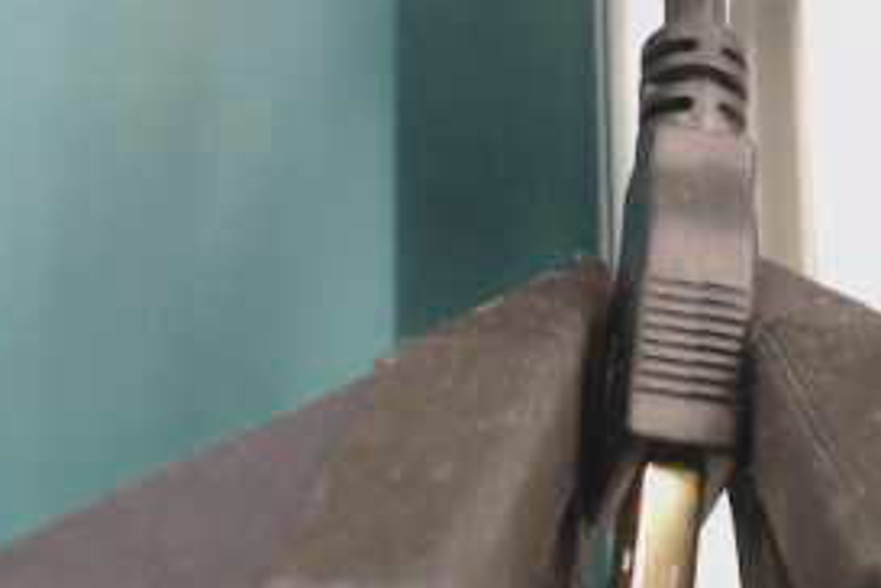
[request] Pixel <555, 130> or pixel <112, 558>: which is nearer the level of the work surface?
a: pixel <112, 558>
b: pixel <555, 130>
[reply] b: pixel <555, 130>
